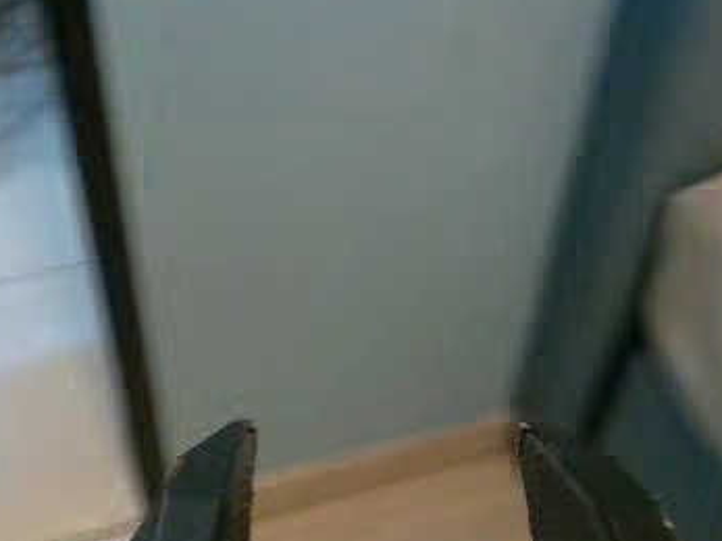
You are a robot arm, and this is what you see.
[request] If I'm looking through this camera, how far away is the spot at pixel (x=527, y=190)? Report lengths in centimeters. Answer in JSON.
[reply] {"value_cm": 77.2}
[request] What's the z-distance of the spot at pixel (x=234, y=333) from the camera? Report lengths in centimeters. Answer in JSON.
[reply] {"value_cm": 76.3}
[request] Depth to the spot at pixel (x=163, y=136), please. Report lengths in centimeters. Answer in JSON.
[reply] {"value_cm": 60.8}
